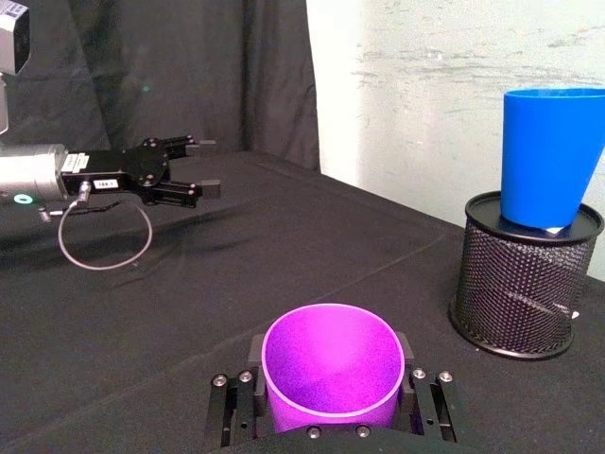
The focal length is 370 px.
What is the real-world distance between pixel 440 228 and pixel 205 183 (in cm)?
28.8

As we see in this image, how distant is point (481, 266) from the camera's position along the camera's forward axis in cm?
25.9

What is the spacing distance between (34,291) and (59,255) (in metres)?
0.08

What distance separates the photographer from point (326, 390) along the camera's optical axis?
0.17m

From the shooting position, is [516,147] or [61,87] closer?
[516,147]

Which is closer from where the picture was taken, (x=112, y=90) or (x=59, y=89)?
(x=59, y=89)

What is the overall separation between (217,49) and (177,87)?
4.73 inches

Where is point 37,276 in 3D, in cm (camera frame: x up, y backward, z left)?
(-5.5, -41.6, 29.8)

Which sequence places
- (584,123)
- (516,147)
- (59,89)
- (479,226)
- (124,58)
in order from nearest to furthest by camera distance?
(584,123) → (516,147) → (479,226) → (59,89) → (124,58)

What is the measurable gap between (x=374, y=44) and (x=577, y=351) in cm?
80.4

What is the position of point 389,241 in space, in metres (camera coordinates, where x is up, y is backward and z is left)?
(-0.017, -0.443, -0.105)

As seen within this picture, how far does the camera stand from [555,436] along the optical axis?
21.3cm

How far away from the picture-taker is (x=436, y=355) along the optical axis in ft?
0.90

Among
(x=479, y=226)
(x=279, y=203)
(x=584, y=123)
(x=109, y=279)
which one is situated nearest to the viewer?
(x=584, y=123)

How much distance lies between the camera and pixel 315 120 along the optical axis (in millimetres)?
924

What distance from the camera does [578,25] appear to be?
52.5 centimetres

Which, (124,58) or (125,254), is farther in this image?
(124,58)

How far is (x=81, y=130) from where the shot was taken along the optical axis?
0.72 m

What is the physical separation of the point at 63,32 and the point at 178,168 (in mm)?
304

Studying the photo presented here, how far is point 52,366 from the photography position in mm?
288

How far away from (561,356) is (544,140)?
0.523ft

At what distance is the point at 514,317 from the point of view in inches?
10.01

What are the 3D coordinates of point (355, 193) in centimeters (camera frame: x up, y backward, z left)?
(5.5, -59.7, -8.6)
